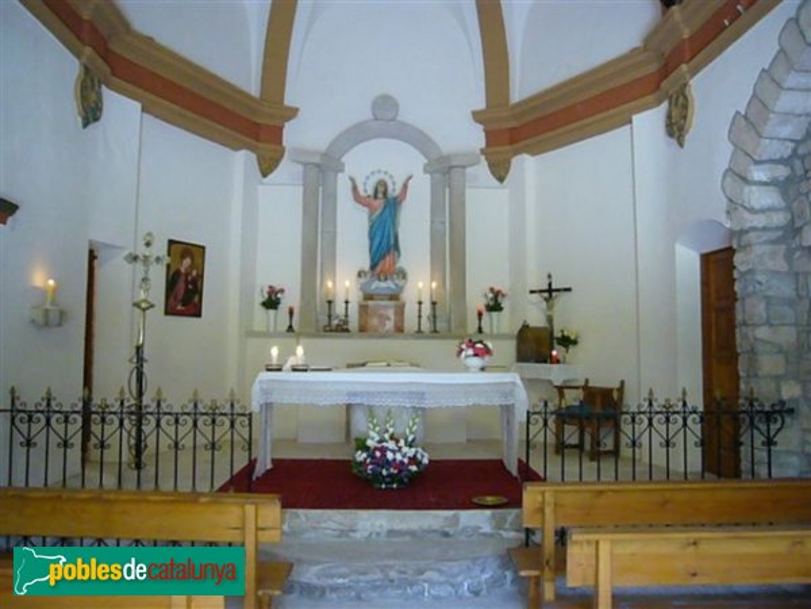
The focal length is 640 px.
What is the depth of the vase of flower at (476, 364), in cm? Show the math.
Edges: (462, 362), (486, 362)
Real size ≈ 24.4 cm
Size in pixels = 486 - 462 = 24 px
Distance = focal length * real size / size in pixels = 640 * 24.4 / 24 = 650.7 cm
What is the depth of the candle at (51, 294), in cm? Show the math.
Edges: (50, 278), (50, 306)
Real size ≈ 26.2 cm
Size in pixels = 306 - 278 = 28 px
Distance = focal length * real size / size in pixels = 640 * 26.2 / 28 = 598.9 cm
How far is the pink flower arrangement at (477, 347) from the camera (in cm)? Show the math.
Edges: (456, 349), (492, 349)
Real size ≈ 37.2 cm
Size in pixels = 492 - 456 = 36 px
Distance = focal length * real size / size in pixels = 640 * 37.2 / 36 = 661.3 cm
